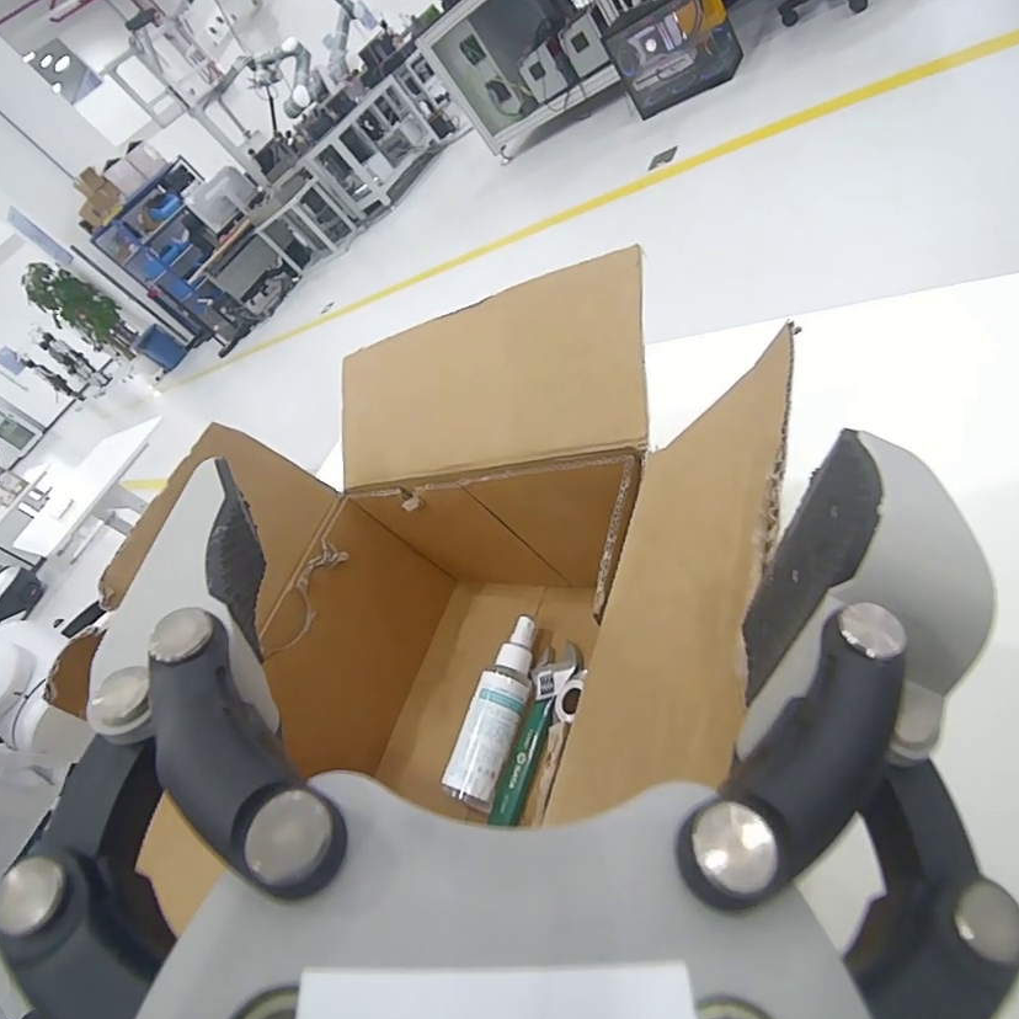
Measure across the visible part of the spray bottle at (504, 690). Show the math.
Physical size ≈ 13.5 cm
Endpoints: (462, 803), (532, 619)
Size in the image = √((532 − 462)² + (803 − 619)²) = 197 px
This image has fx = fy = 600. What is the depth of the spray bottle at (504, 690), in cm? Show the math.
Distance = focal length × physical size / size in the image = 600 × 13.5 / 197 = 41.1 cm
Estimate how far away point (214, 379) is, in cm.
489.9
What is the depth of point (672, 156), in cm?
233.8
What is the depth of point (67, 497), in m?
2.130
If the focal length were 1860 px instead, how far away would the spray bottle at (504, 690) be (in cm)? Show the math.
Distance = focal length × physical size / size in the image = 1860 × 13.5 / 197 = 127.5 cm
